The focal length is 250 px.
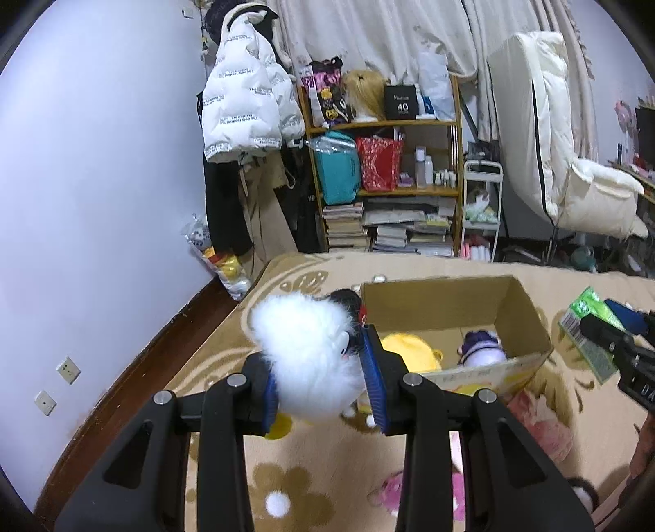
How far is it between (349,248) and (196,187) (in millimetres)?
860

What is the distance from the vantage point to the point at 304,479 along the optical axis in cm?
22.1

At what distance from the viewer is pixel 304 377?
0.088 metres

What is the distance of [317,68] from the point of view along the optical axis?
81.3 cm

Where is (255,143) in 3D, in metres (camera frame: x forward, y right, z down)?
(0.776, -0.238, -0.429)

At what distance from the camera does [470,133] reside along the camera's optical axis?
1036mm

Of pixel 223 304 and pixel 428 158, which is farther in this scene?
pixel 223 304

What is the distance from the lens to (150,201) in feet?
3.026

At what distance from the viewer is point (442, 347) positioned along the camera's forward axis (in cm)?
35.2

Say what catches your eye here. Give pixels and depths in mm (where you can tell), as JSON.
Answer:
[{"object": "open cardboard box", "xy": [520, 303], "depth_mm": 279}, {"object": "purple-and-white plush", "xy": [483, 348], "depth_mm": 280}, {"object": "crowded wooden shelf", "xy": [409, 192], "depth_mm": 1074}, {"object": "fluffy white plush toy", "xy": [307, 352], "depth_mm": 92}, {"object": "yellow plush", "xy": [409, 350], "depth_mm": 307}, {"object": "white padded chair", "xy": [573, 164]}]

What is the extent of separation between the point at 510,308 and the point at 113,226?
1.275 meters

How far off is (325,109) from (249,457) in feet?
3.850

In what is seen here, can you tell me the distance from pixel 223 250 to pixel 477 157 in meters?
1.229

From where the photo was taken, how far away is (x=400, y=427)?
0.061 m

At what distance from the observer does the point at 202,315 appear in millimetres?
1239

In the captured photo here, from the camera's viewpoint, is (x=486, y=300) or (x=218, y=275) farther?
(x=218, y=275)

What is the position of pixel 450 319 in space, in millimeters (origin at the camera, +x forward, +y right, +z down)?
(363, 201, 83)

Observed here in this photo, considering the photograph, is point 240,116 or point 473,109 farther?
point 473,109
